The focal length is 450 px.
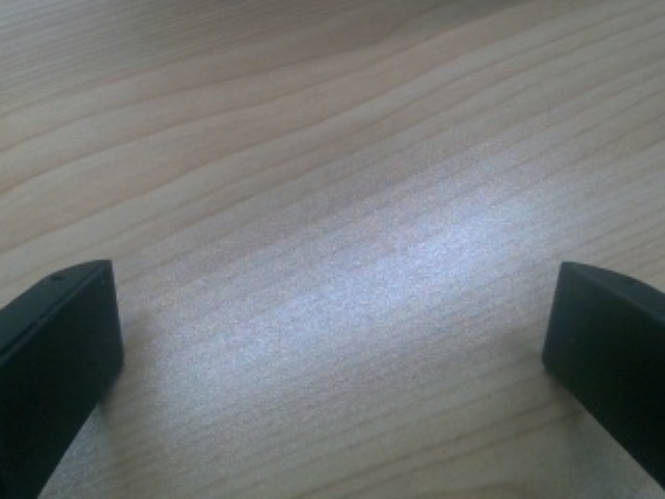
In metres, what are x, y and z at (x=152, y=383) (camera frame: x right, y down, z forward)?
(-0.049, 0.037, 0.119)

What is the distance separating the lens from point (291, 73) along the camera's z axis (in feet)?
0.580

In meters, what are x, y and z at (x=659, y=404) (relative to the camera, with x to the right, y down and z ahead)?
(0.048, 0.023, 0.071)

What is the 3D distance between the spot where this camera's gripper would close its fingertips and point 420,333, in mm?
36

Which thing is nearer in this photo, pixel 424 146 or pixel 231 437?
pixel 231 437

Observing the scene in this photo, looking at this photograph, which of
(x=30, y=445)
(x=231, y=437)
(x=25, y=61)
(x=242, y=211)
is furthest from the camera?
(x=25, y=61)

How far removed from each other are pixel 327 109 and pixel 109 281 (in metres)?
0.109

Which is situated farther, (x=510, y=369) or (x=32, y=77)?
(x=32, y=77)

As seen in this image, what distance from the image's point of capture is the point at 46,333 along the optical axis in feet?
0.229

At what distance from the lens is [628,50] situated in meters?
0.194

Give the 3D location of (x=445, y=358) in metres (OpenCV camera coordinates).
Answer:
(0.031, 0.031, 0.130)

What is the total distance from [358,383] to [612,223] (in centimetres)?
9.9

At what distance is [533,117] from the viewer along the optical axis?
0.570 ft

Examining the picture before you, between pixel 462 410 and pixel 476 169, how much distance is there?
0.266ft

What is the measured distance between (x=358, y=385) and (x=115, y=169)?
10.8 centimetres

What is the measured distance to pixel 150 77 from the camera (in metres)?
0.171

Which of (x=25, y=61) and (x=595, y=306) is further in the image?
(x=25, y=61)

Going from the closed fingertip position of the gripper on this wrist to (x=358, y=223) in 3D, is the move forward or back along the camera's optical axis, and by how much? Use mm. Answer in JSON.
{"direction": "forward", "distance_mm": 33}

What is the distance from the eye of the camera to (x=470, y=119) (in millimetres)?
171

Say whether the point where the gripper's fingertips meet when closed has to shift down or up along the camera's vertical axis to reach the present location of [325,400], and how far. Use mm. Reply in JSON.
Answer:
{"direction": "down", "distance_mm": 33}

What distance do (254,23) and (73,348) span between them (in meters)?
0.161

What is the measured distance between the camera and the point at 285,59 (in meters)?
0.181

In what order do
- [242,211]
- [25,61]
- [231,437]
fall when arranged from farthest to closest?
[25,61], [242,211], [231,437]

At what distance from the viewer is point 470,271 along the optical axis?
0.142 meters

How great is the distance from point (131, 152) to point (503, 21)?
163 millimetres

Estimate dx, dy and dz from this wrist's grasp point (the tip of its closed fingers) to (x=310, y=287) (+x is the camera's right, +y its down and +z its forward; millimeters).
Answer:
(-6, 4, 22)

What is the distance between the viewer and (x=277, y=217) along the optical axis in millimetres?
146
